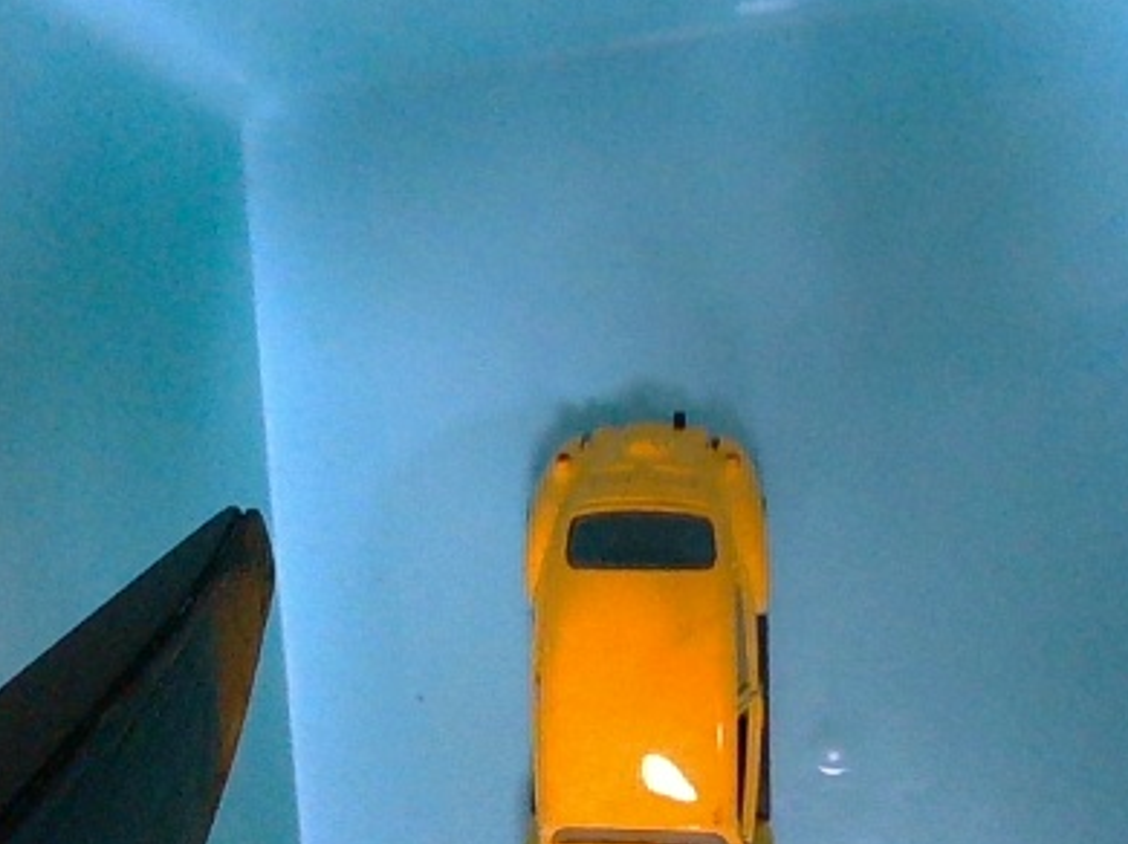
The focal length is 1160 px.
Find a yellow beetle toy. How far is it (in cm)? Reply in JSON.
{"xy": [649, 695], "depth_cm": 19.2}
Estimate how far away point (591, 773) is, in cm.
19.1
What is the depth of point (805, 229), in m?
0.244
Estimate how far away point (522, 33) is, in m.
0.240
